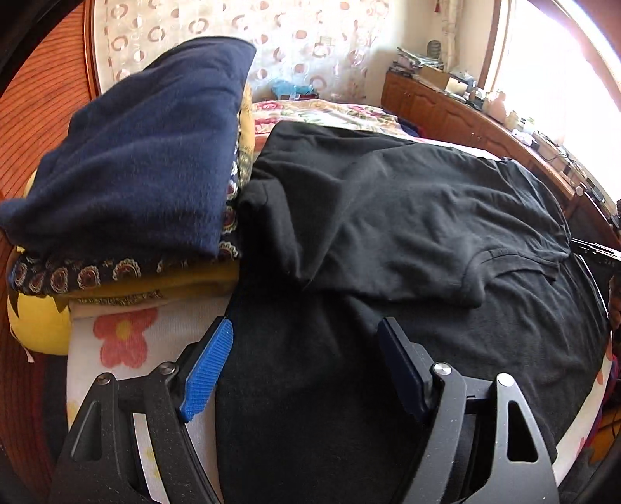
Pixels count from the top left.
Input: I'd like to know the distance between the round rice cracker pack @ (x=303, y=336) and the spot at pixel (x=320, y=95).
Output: No round rice cracker pack in this image.
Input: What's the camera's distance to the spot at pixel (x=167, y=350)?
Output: 11.0 centimetres.
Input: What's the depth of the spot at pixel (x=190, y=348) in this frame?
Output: 8.6 centimetres.
